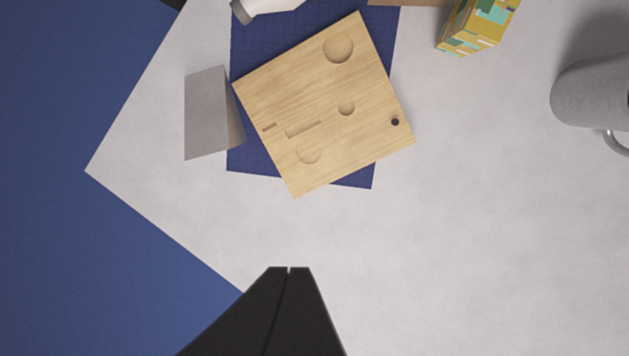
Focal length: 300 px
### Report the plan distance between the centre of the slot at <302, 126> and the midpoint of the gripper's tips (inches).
1.8 inches

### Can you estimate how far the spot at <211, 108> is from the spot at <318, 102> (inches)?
5.7 inches

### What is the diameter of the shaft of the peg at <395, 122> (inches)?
0.4 inches

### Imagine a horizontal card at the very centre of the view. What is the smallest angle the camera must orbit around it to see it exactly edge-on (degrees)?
75°

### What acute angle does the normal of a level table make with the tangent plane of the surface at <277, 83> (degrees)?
90°

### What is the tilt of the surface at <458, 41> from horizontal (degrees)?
90°

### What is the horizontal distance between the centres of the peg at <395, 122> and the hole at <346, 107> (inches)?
2.7 inches

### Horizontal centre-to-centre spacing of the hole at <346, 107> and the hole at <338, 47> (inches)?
3.0 inches

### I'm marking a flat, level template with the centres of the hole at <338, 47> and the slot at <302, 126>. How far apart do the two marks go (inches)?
4.4 inches

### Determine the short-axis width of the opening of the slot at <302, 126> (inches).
0.5 inches

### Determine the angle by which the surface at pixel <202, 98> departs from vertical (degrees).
55°

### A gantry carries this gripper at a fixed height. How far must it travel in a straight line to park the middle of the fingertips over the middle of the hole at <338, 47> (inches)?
4.9 inches

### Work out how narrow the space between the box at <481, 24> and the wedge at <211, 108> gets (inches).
11.0 inches

